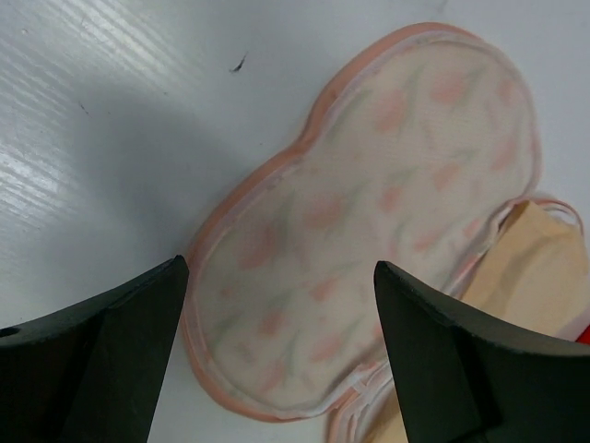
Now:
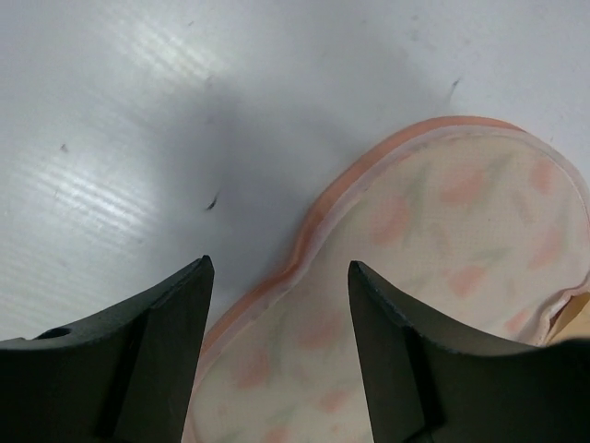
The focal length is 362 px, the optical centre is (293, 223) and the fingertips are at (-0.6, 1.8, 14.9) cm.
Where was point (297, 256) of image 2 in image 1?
[311, 132]
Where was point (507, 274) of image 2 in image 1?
[474, 174]
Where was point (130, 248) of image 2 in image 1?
[155, 98]
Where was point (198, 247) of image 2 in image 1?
[223, 111]
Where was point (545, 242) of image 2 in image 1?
[503, 150]
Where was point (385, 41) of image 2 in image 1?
out of view
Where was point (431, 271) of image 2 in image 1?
[419, 164]
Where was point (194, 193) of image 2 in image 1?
[222, 52]
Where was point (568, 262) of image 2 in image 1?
[516, 170]
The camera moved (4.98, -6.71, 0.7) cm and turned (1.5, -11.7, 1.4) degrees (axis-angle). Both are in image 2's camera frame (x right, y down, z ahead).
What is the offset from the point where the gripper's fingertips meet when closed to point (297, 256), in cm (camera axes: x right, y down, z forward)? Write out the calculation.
Match in image 1: (311, 132)
Lens distortion: small
Without the rotation = (311, 132) rotated by (-1.5, 11.7, -1.4) degrees = (384, 138)
Parallax in y = 138 - 256 = -118 px
Pixels from centre = 138 - 223 = -85 px
Depth = (focal length * move down - pixels from centre * move ahead) / parallax = (362 * (-6.71) - (-85) * 0.7) / (-118) = (-2429.02 - (-59.5)) / (-118) = -2369.52 / (-118) = 20.1 cm
Right of the camera = (x - centre x) * depth / focal length = (297 - 293) * 20.1 / 362 = 0.2 cm
Down from the camera = (y - centre y) * depth / focal length = (256 - 223) * 20.1 / 362 = 1.8 cm
From the fingertips = (right, down, depth) - fingertips = (0.2, 1.8, 20.1) - (-0.6, 1.8, 14.9) = (0.8, 0.0, 5.2) cm
Between the fingers? no
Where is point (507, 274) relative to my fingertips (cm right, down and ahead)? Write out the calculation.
Match in image 1: (474, 174)
Lens distortion: small
Without the rotation = (474, 174) rotated by (-1.5, 11.7, -1.4) degrees = (576, 172)
Parallax in y = 172 - 274 = -102 px
Pixels from centre = 172 - 223 = -51 px
Depth = (focal length * move down - pixels from centre * move ahead) / parallax = (362 * (-6.71) - (-51) * 0.7) / (-102) = (-2429.02 - (-35.7)) / (-102) = -2393.32 / (-102) = 23.5 cm
Right of the camera ~ 14.1 cm
Down from the camera ~ 3.3 cm
From the fingertips = (right, down, depth) - fingertips = (14.1, 3.3, 23.5) - (-0.6, 1.8, 14.9) = (14.7, 1.5, 8.6) cm
Between the fingers? no
